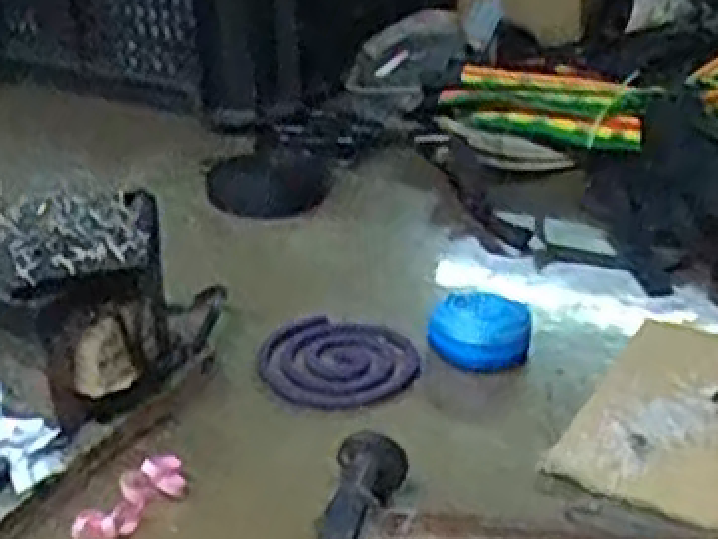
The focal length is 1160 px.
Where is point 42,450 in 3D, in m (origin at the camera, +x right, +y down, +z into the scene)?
(-0.150, 0.086, 0.550)

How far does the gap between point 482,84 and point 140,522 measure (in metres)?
0.545

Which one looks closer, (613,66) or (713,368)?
(713,368)

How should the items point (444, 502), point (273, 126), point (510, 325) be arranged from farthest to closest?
point (273, 126), point (510, 325), point (444, 502)

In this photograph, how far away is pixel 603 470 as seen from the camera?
21.78 inches

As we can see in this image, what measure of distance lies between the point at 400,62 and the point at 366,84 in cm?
3.6

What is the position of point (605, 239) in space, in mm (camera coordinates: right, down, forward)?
(161, -20, 768)

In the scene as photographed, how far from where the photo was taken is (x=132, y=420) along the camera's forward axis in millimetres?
592

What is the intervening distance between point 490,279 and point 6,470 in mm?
362

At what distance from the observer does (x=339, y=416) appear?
614 millimetres

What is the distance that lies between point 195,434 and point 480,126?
43.1cm

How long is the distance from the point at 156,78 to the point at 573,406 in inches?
24.70

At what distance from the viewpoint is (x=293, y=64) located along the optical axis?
3.285 ft

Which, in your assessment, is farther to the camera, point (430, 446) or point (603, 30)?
point (603, 30)

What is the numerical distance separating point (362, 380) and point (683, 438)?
0.169 m

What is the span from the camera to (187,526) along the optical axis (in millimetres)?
540

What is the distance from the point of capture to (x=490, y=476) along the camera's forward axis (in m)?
0.564

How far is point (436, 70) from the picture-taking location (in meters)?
1.000

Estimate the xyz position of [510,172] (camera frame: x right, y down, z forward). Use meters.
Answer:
(0.113, -0.073, 0.873)

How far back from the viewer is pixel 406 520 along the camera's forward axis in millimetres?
497

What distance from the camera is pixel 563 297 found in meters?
0.748

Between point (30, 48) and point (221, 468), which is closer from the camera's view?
point (221, 468)

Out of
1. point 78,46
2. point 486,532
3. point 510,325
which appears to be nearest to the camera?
point 486,532
